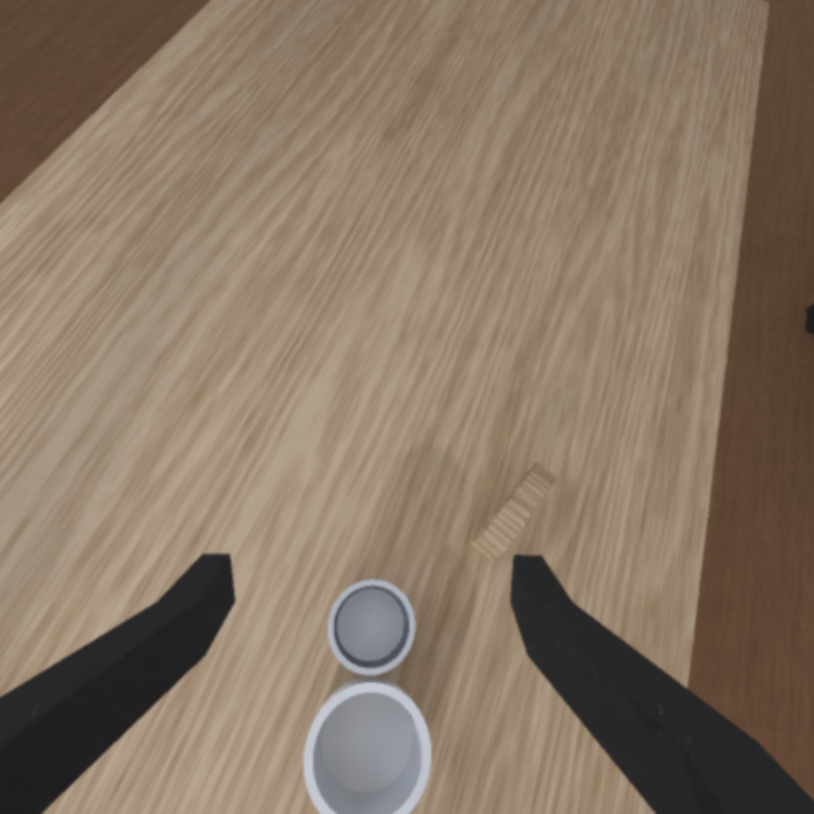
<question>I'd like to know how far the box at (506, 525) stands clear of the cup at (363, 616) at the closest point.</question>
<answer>6cm.</answer>
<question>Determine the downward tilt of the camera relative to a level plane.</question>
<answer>66°.</answer>
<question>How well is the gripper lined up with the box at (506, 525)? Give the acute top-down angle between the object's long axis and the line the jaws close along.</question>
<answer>50°.</answer>
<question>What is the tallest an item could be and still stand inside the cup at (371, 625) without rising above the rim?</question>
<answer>4cm.</answer>
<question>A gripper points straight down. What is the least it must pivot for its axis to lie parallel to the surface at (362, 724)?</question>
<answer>90°.</answer>
